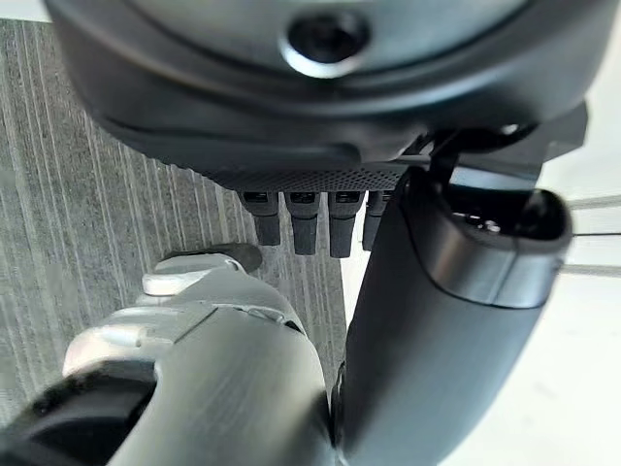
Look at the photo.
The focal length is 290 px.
Tell me the distance from the camera to pixel (378,186).
(1) 2 cm
(2) 5 cm
(3) 11 cm
(4) 1 cm
Answer: 3
Tell me the distance from the camera to pixel (130,379).
(1) 16 cm
(2) 9 cm
Answer: 2
Tell me the distance from the camera to pixel (368,103).
(1) 3 cm
(2) 5 cm
Answer: 2
Tell me the distance from the camera to pixel (323,157).
(1) 5 cm
(2) 3 cm
(3) 6 cm
Answer: 3
Tell me the distance from the camera to pixel (425,16). Measure in cm. No need to be exact.
Answer: 4 cm.
Tell me the distance from the camera to pixel (325,430).
(1) 10 cm
(2) 19 cm
Answer: 1
How far away from the viewer does pixel (230,449) sit?
(1) 4 cm
(2) 7 cm
Answer: 2
